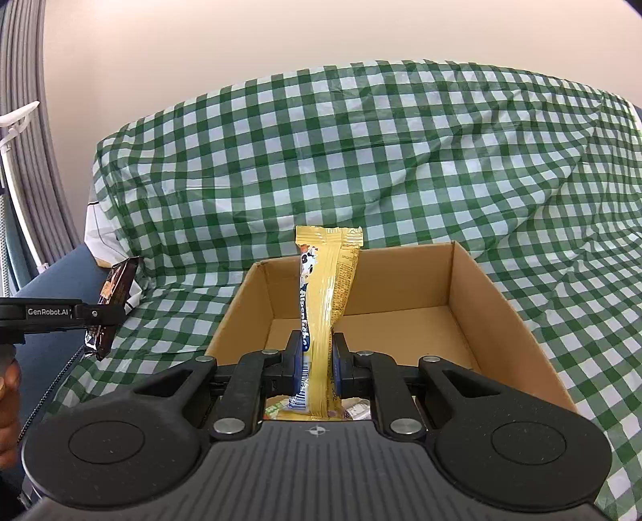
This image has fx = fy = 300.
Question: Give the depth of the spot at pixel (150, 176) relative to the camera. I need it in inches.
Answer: 22.8 in

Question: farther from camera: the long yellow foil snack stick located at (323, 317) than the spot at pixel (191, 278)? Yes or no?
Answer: no

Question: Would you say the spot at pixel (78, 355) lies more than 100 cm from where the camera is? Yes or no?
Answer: no

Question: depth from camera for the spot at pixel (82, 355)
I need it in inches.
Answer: 16.9 in

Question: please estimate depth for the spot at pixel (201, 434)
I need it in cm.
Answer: 5.4 cm

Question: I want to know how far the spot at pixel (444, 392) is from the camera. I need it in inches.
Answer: 2.7 in

